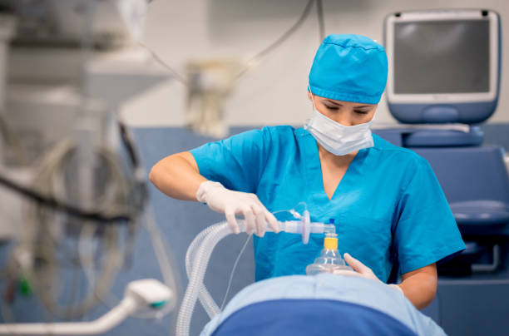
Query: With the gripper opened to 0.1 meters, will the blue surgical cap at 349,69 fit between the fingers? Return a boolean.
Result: False
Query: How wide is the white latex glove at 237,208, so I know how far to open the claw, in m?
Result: Approximately 0.09 meters.
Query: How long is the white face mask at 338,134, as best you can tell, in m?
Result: Approximately 0.19 meters.
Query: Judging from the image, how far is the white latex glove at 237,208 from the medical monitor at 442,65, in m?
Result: Approximately 1.15 meters.
